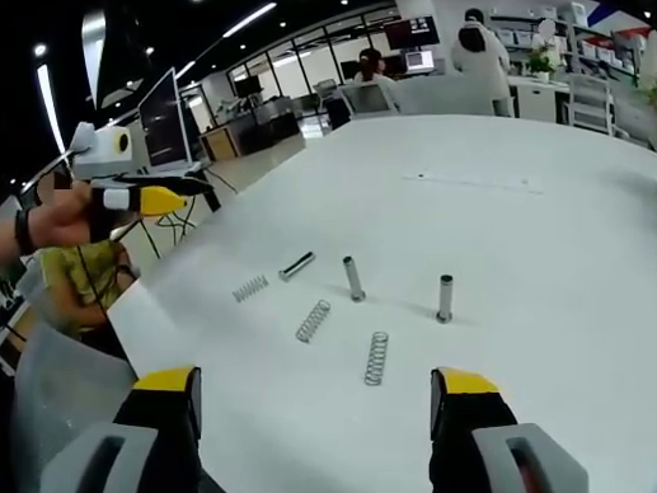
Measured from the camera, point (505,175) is 44 cm away.
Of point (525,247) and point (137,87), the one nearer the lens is point (525,247).
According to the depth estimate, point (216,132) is 458 cm from the camera.
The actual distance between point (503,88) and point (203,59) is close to 583 cm.
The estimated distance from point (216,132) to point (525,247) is 539 cm.
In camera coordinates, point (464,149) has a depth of 59 cm.
